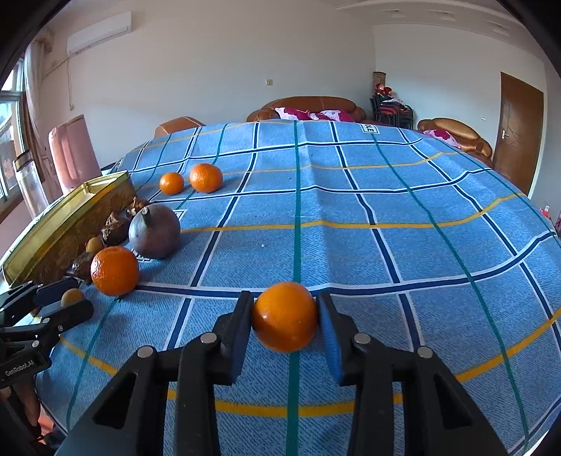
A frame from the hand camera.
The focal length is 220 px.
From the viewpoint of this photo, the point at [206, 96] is 202 centimetres away.
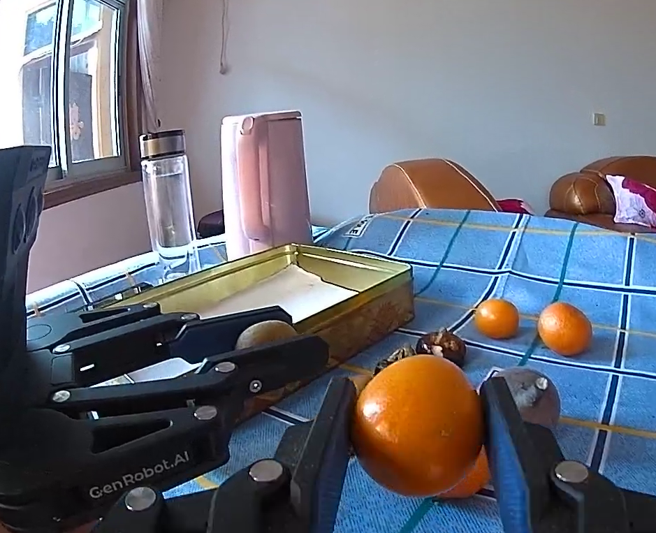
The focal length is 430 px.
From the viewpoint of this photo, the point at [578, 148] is 249 centimetres away.
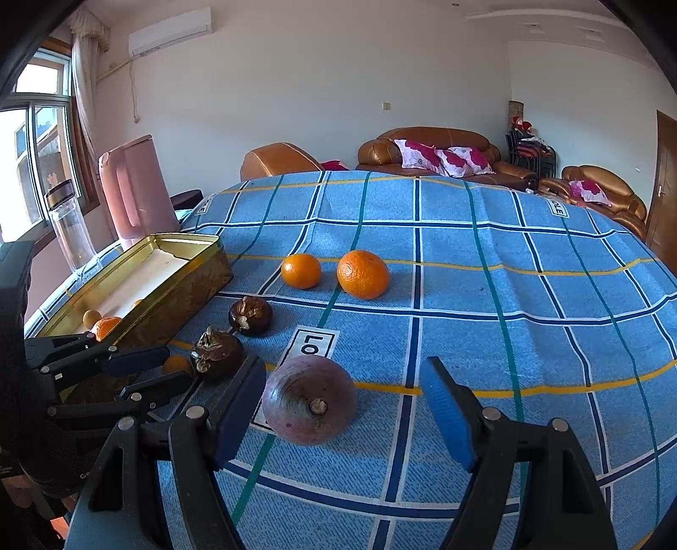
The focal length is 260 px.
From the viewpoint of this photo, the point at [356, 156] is 250 centimetres away.
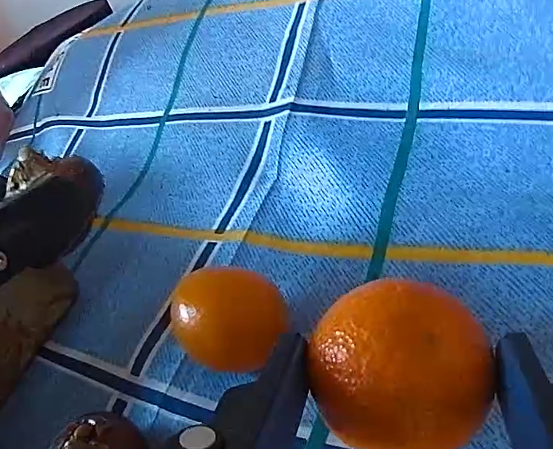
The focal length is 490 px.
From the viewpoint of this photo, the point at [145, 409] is 16 centimetres away.
